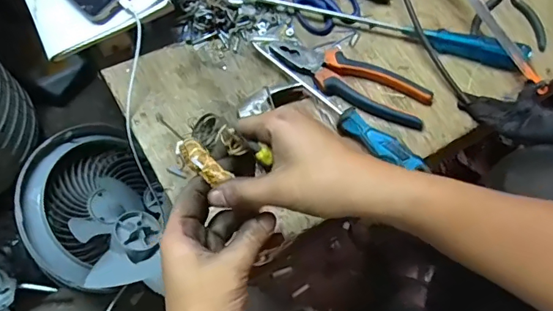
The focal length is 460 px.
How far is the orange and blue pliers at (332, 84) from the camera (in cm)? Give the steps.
Opposite edges: (274, 42), (428, 105)
True size across the view ~ 19.0 cm
Size in the image = sqrt((428 - 274)**2 + (105 - 42)**2) = 166 px
Distance = focal length * true size / size in the image = 460 * 19.0 / 166 = 52.7 cm
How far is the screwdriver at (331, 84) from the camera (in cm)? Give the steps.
Opposite edges: (252, 44), (422, 127)
True size across the view ~ 20.6 cm
Size in the image = sqrt((422 - 252)**2 + (127 - 44)**2) = 189 px
Distance = focal length * true size / size in the image = 460 * 20.6 / 189 = 50.1 cm
